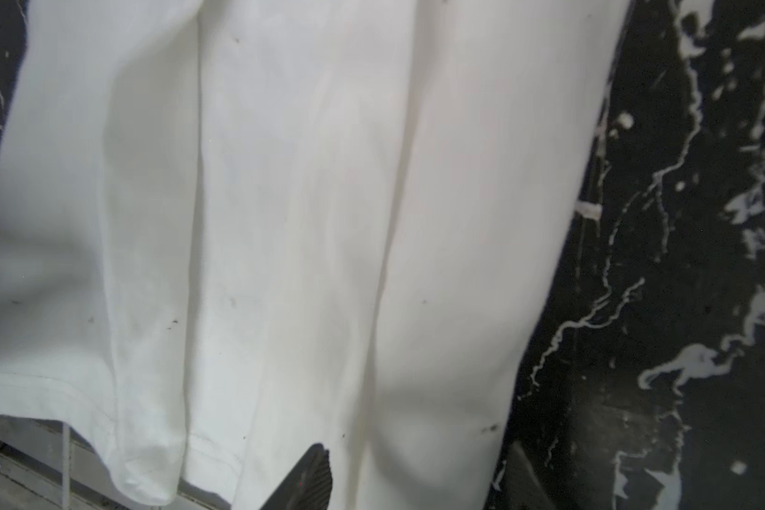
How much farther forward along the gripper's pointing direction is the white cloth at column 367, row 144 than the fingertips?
In the gripper's forward direction, the gap from the tips to the white cloth at column 367, row 144 measures 4.3 cm.
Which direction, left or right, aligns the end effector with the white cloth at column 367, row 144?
With respect to the fingers, the white cloth at column 367, row 144 is located on the left.
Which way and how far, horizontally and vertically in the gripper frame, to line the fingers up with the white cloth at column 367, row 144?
The in-plane displacement from the gripper axis to the white cloth at column 367, row 144 amounts to 1.8 cm to the left and 7.8 cm up.
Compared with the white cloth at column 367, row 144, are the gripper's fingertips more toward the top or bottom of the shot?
The gripper's fingertips are nearer the bottom of the shot than the white cloth at column 367, row 144.
